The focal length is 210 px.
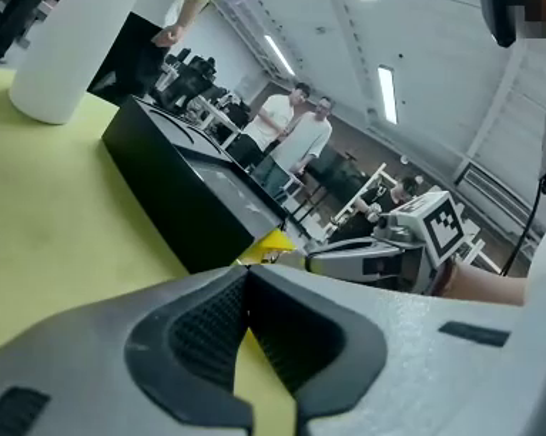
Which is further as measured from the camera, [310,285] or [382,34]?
[382,34]

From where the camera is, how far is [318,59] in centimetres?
375.4

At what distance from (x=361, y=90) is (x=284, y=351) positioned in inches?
173.37

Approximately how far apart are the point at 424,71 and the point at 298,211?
3530 millimetres

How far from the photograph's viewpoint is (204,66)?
2.152m

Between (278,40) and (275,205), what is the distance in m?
5.121

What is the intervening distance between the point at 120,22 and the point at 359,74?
13.334 feet

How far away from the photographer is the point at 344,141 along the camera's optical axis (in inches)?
178.74

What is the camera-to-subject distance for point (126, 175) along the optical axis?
0.219 m

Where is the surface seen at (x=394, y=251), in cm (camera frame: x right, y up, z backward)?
(13.8, -4.2, -24.1)

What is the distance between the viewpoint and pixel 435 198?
9.56 inches

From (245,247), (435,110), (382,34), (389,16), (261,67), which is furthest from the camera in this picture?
(261,67)

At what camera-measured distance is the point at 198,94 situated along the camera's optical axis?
244.1 centimetres

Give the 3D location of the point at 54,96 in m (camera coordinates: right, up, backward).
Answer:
(-0.246, 0.123, -0.145)

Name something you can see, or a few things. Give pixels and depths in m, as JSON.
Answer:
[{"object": "container", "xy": [190, 183], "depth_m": 0.200}, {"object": "white vase", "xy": [76, 33], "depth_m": 0.115}]

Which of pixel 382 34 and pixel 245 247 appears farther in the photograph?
pixel 382 34

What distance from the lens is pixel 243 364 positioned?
19.3cm

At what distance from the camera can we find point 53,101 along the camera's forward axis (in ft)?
0.484
